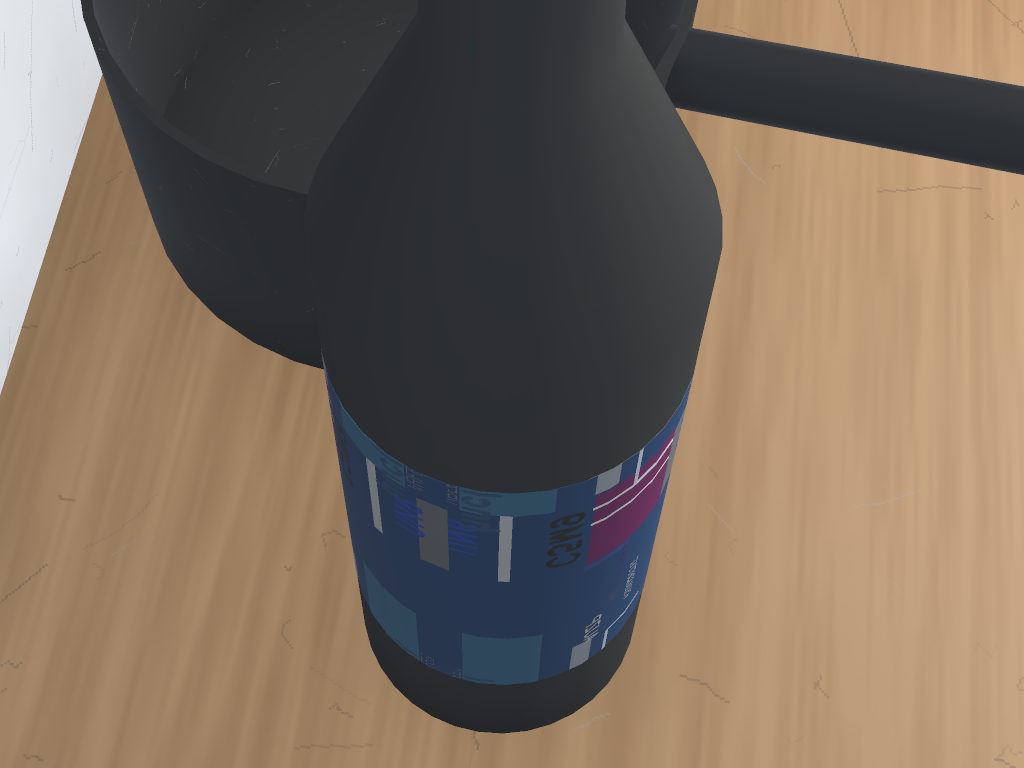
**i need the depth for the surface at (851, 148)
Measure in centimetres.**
Approximately 54.3 cm

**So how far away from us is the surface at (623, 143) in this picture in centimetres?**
Approximately 26.1 cm

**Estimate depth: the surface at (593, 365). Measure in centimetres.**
Approximately 28.1 cm

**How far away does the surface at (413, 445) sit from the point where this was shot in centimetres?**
Approximately 30.7 cm

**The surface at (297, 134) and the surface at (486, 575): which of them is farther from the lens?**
The surface at (297, 134)

